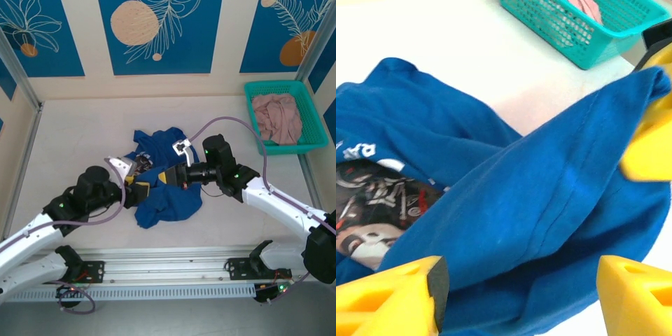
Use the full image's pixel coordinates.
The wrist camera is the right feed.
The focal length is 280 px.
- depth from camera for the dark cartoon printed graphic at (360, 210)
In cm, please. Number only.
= 26.0
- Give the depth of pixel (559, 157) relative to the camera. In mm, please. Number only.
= 102
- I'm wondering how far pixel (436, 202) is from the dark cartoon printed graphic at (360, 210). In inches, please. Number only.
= 6.1
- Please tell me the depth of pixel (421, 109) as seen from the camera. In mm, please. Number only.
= 358
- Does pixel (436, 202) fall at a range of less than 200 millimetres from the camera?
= yes
